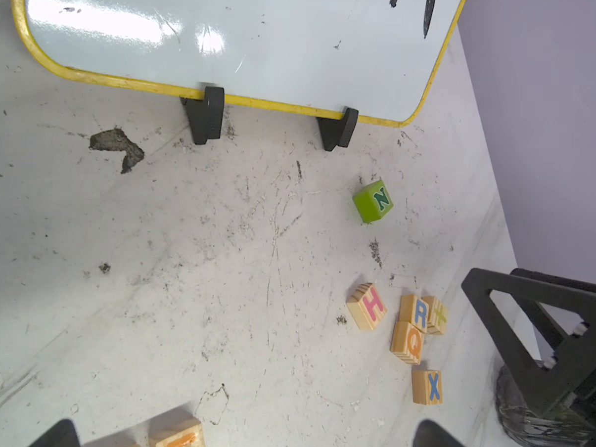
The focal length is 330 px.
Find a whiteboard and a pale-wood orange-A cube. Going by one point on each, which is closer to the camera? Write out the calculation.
Whiteboard: pixel (289, 31), depth ≈ 23.6 cm
Pale-wood orange-A cube: pixel (408, 336), depth ≈ 32.8 cm
Comparison: 23.6 < 32.8
Closer: whiteboard
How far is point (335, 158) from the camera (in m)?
0.33
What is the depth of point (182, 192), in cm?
23.5
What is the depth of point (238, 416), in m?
0.23
